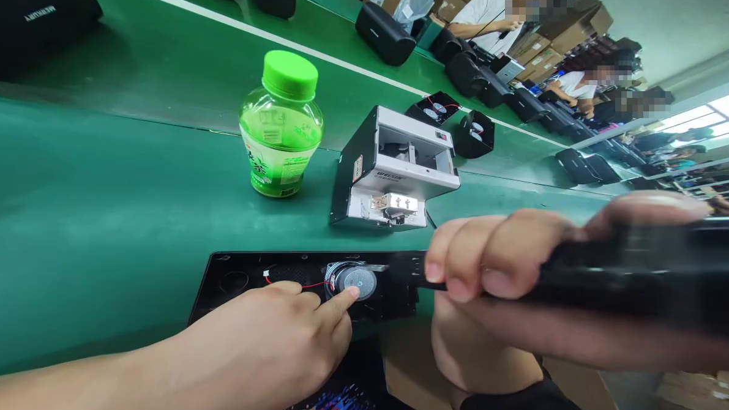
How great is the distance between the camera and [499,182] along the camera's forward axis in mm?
634

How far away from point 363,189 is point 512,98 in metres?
1.23

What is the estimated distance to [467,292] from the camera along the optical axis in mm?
98

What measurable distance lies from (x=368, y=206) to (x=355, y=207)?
0.02m

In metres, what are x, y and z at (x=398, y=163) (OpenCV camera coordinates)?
(0.038, -0.062, 0.211)

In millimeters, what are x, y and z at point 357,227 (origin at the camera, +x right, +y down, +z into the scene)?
(-10, 45, 287)

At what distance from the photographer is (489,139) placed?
1.840 feet

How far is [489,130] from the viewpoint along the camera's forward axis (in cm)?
59.2

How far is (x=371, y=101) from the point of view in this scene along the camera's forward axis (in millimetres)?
482

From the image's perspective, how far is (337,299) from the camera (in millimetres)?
190

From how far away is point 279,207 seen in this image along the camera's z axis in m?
0.28

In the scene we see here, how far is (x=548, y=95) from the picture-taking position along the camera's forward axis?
1391 millimetres

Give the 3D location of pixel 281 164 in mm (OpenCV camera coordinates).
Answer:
(-79, -50, 179)

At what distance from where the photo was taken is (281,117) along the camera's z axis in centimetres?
18.3
